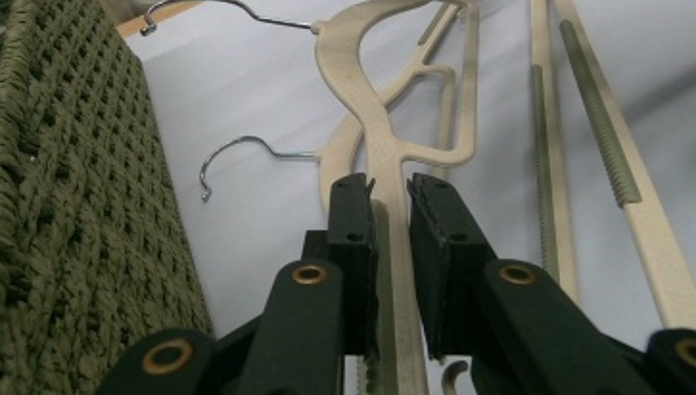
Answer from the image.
Input: What is the distance between the basket wall seen at (58, 194) and pixel (426, 234), measured point to point in cm? Round it.
Output: 11
Input: What is the distance between pixel (355, 307) and pixel (22, 91), measured point to point in cm? Round it.
Output: 14
Input: What is the distance between pixel (599, 250) and pixel (608, 290), measured point to point in cm? Round it.
Output: 2
Input: What is the distance between pixel (177, 309) and pixel (213, 250), measured point to point in cm? Round it.
Output: 6
Input: Distance of the basket wall seen at (58, 194) from the lens in cm? Round it.
Output: 13
Input: Which is at a greater distance from the camera, pixel (608, 290) or pixel (22, 91)?
Output: pixel (608, 290)
Input: I'd like the distance from the camera to pixel (177, 309). (Unit: cm) Round it.
Output: 17
Input: Does the camera see pixel (599, 250) from a shorter distance than pixel (355, 307)? (yes/no)
Output: no
